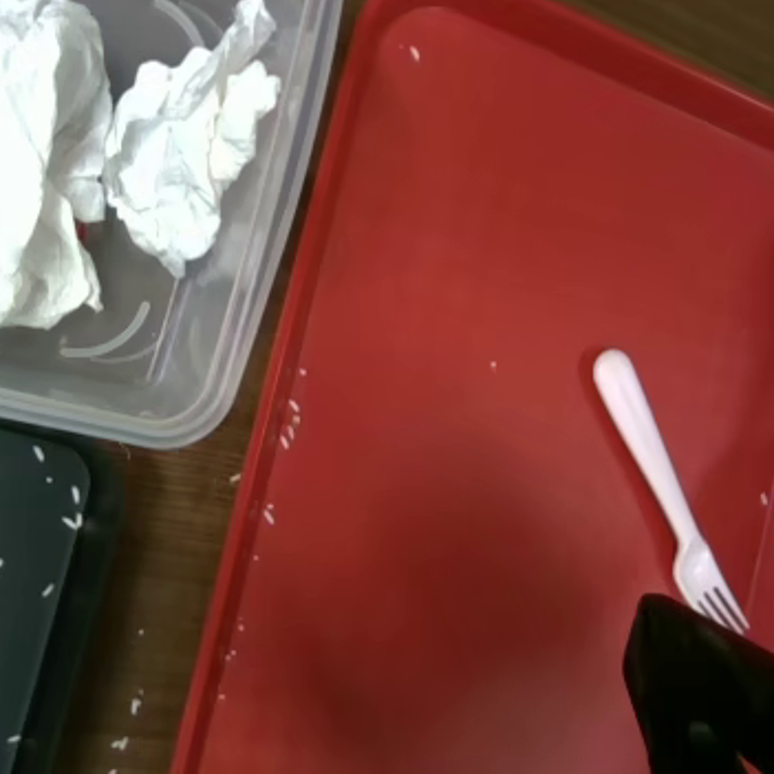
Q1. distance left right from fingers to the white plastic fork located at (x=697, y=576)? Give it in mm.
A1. 205 millimetres to the right.

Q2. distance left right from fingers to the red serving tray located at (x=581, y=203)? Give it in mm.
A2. 140 millimetres to the right.

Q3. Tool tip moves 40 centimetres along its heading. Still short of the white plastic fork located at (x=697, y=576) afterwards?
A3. No.

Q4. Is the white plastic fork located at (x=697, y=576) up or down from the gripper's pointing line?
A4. Down.

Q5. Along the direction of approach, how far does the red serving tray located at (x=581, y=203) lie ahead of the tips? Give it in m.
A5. 0.270 metres.

